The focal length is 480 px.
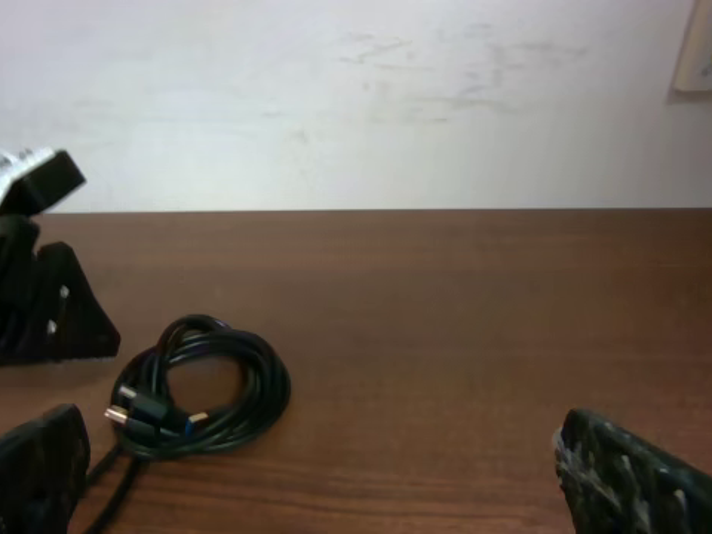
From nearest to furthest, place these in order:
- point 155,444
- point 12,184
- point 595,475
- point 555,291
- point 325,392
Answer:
1. point 595,475
2. point 12,184
3. point 155,444
4. point 325,392
5. point 555,291

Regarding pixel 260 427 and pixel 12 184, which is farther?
pixel 260 427

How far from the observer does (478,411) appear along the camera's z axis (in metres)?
0.332

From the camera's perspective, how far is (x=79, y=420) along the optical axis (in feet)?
0.298

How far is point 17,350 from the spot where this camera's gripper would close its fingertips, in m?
0.205

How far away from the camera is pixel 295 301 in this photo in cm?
45.1

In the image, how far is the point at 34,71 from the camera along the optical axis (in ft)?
1.831

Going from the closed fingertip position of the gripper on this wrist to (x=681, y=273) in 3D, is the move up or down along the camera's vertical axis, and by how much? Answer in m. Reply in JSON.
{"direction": "up", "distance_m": 0.028}

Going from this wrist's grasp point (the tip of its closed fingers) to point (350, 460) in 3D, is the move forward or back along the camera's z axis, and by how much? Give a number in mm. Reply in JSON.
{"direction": "forward", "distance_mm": 203}

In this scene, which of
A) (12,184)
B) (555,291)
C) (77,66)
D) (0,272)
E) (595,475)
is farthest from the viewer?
(77,66)

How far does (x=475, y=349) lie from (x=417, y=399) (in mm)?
75

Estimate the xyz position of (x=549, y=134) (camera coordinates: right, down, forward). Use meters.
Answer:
(0.226, -0.156, 0.580)

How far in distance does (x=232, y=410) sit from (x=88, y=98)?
0.473 meters

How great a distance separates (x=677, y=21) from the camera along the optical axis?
51.7 cm

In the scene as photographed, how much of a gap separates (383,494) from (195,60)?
504 mm

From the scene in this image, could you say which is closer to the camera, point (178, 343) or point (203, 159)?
point (178, 343)

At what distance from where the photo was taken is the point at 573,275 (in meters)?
0.488

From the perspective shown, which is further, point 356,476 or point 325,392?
point 325,392

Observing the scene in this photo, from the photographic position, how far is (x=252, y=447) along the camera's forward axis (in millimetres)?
305

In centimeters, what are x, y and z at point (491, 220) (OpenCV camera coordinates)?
(16.4, -5.7, 59.9)

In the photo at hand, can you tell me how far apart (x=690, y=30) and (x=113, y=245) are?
67.3 cm

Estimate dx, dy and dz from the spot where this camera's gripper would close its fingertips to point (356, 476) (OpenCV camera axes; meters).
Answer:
(0.007, 0.091, 0.192)

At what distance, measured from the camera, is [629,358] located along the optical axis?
379 mm

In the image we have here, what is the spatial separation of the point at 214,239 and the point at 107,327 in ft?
0.944

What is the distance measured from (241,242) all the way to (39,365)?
0.250 metres

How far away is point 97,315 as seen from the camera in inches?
11.07

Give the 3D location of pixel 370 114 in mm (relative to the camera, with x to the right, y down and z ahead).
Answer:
(16, -181, 575)
